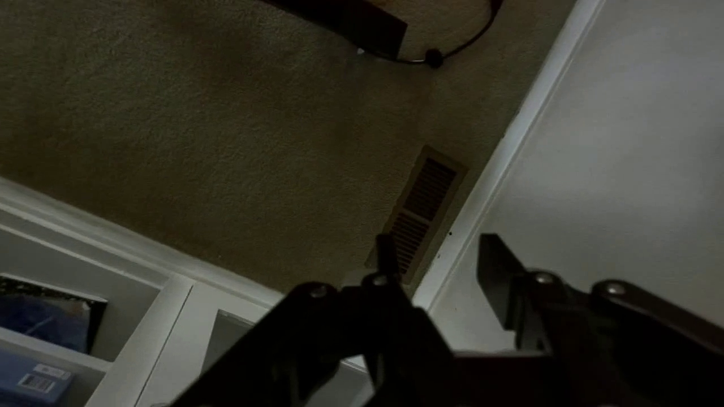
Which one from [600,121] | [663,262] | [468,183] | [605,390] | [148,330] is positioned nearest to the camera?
[605,390]

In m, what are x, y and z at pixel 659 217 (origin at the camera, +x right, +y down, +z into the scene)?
(0.433, 0.017, 0.609)

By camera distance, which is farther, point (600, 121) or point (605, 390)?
point (600, 121)

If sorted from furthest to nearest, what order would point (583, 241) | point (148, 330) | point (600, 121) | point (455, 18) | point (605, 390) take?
1. point (455, 18)
2. point (600, 121)
3. point (583, 241)
4. point (148, 330)
5. point (605, 390)

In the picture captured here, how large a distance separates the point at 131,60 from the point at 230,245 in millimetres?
432

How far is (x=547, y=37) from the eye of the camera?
40.30 inches

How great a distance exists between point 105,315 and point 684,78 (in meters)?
1.121

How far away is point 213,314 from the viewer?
2.565 feet

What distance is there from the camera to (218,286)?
0.900 m

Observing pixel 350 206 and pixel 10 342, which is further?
pixel 350 206

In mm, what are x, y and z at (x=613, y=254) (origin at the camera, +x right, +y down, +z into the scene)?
(388, 75, 649)

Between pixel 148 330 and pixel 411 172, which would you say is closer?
pixel 148 330

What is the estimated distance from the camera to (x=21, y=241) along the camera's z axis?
0.759 metres

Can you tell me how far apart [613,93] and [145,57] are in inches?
36.68

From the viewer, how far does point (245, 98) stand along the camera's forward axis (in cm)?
89.7

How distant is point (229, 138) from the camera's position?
90.5 centimetres

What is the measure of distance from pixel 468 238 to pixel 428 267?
0.460 feet

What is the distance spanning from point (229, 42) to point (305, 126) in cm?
23.2

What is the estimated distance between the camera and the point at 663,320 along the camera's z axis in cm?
10.6

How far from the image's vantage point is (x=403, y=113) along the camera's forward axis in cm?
98.5

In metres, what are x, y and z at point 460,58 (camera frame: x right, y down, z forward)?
(0.227, -0.352, 0.988)

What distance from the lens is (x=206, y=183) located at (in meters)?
0.912

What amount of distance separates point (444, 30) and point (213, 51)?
51.6 centimetres
